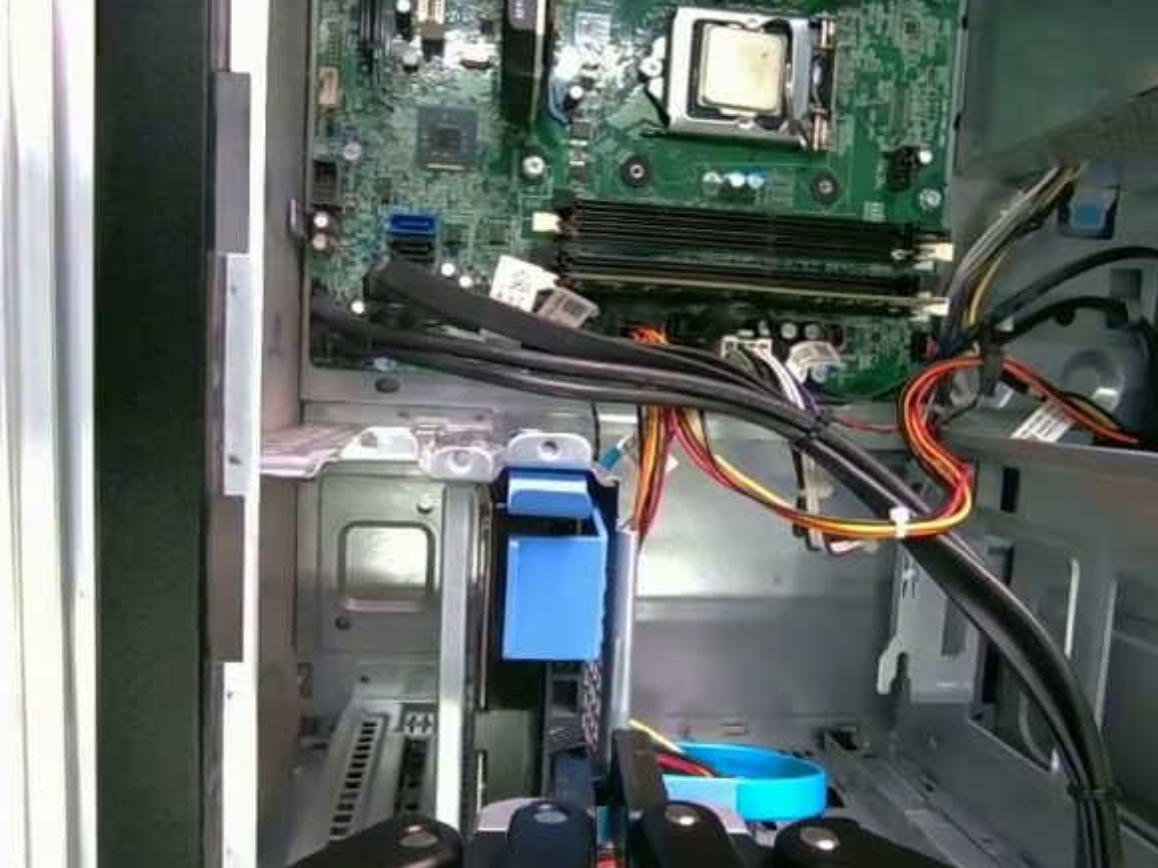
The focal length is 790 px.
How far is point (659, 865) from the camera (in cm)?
9.7
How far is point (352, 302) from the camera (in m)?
0.29
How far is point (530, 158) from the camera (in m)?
0.29
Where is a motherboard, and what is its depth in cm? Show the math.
Location: (693, 144)
Endpoints: (310, 162), (947, 179)
Size in the image = √((947 − 310)² + (179 − 162)²) = 637 px
Physical size ≈ 24.5 cm
Depth = focal length × physical size ÷ size in the image = 790 × 24.5 ÷ 637 = 30.4 cm
